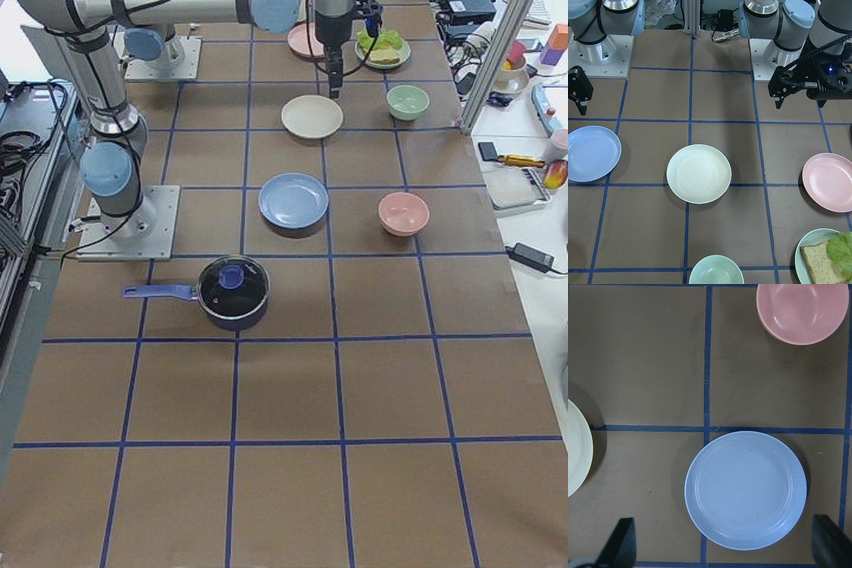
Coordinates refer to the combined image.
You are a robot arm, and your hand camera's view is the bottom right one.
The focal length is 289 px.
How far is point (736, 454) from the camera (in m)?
0.488
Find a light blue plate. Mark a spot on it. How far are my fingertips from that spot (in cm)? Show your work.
Where the fingertips would meet: pixel (721, 523), depth ≈ 16.0 cm
Light blue plate: pixel (745, 491), depth ≈ 49.8 cm
Forward = object depth - fingertip depth = 49.8 - 16.0 = 33.8 cm
Right of the fingertips ≈ 6.6 cm
Down from the fingertips ≈ 6.6 cm
Total distance = √(forward² + right² + down²) = √(33.8² + 6.6² + 6.6²) = 35.1 cm
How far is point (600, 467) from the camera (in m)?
0.498
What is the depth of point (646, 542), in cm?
51.1
